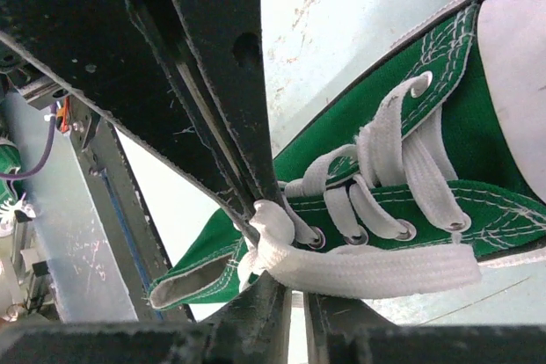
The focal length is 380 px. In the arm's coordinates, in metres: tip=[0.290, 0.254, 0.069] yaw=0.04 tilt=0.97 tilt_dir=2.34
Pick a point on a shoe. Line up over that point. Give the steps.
Shoe: pixel (478, 157)
Spot straight below the gripper: (381, 227)
Error right in the picture: about 0.060 m
Error up in the picture: about 0.041 m
Picture right, in the arm's axes = (cos(yaw), sin(yaw)) = (cos(0.04), sin(0.04)) = (0.999, 0.040)
Picture up, in the arm's axes = (-sin(yaw), cos(yaw)) = (-0.040, 0.999)
Move = error right * picture right + error up * picture up = 0.060 * (0.999, 0.040) + 0.041 * (-0.040, 0.999) = (0.058, 0.043) m
Target = tip + move = (0.290, 0.254) + (0.058, 0.043) = (0.348, 0.297) m
Length of the move = sqrt(0.058^2 + 0.043^2) = 0.072 m
Lined up before moving (within 0.02 m)? 0.072 >= 0.02, so no
